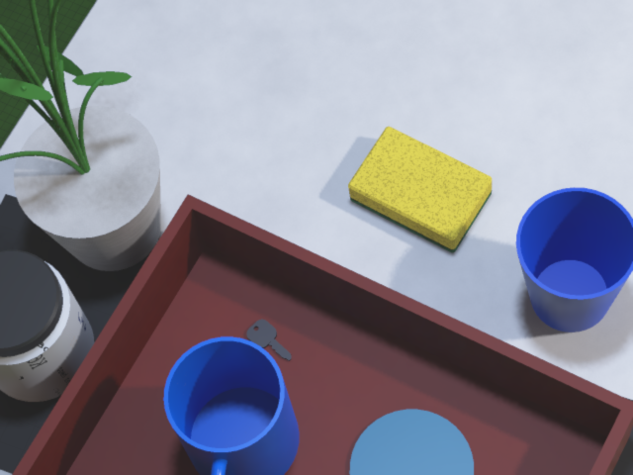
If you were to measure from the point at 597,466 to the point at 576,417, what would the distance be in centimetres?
8.3

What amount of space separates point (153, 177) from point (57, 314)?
0.13 metres

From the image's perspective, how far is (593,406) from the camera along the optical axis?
117.6 cm

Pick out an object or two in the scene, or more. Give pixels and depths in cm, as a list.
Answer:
- key (267, 337): 127.5 cm

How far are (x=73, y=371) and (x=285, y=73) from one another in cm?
32.1

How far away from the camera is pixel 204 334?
1.28 m

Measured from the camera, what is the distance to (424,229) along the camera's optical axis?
1287mm

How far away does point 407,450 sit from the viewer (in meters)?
1.23

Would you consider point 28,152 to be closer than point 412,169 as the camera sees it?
Yes

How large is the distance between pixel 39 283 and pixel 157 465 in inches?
6.74

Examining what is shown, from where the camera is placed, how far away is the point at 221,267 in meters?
1.31

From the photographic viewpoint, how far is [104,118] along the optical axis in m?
1.26

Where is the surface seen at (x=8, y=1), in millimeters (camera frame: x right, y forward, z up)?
(-493, 2574, 377)

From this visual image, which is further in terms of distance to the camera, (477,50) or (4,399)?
(477,50)

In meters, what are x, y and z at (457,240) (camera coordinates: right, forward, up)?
(0.113, 1.286, -0.003)

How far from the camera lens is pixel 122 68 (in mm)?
1399

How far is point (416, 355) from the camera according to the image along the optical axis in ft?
4.14

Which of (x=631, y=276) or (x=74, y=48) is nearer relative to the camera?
(x=631, y=276)
